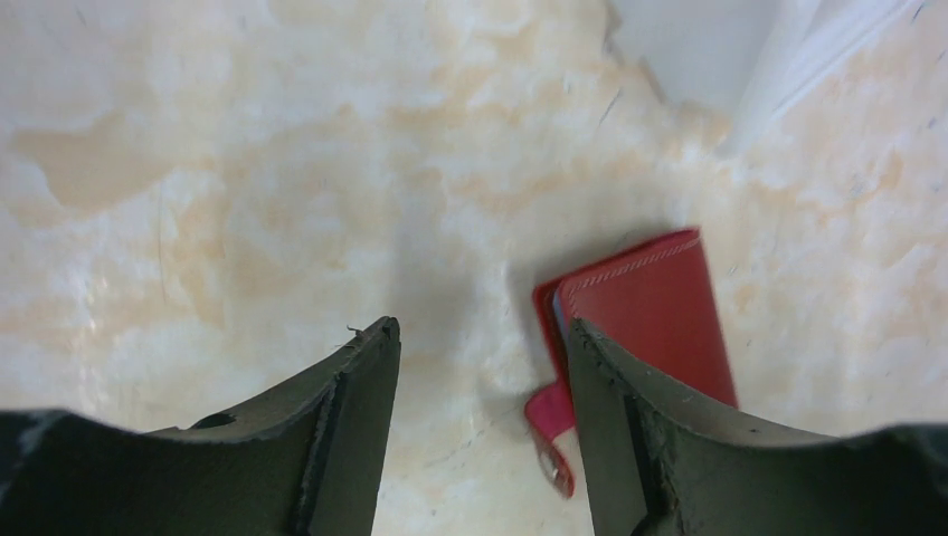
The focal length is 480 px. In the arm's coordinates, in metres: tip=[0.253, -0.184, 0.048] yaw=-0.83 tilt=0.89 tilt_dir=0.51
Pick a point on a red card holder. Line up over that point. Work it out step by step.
Red card holder: pixel (640, 293)
Going straight down, the gripper lands at: (453, 316)
Gap right in the image ≈ 0.068 m
Gap up in the image ≈ 0.009 m
Image right, in the arm's axes = (cos(yaw), sin(yaw)) = (cos(-0.83), sin(-0.83)) = (0.675, -0.738)
Image up, in the arm's axes = (-sin(yaw), cos(yaw)) = (0.738, 0.675)
Move = gap right × image right + gap up × image up = 0.068 × (0.675, -0.738) + 0.009 × (0.738, 0.675) = (0.053, -0.044) m
Target = tip + move = (0.253, -0.184) + (0.053, -0.044) = (0.306, -0.228) m
Length of the move = √(0.053² + (-0.044)²) = 0.069 m
Already lined up (within 0.02 m)? 0.069 ≥ 0.02, so no
